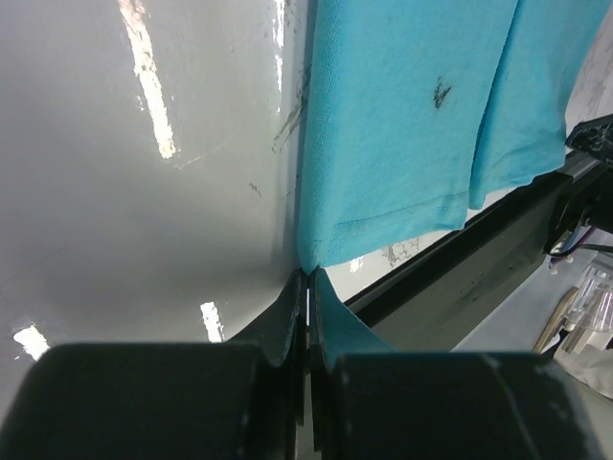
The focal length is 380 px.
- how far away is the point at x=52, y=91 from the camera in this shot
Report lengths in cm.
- 7.3 cm.
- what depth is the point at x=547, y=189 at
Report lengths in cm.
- 32.9 cm.
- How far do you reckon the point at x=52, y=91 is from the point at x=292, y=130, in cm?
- 6.3 cm.
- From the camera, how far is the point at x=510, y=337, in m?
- 0.512 m.
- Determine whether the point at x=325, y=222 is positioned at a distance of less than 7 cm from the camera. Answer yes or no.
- No.
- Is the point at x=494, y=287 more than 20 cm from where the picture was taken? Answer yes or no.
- Yes.
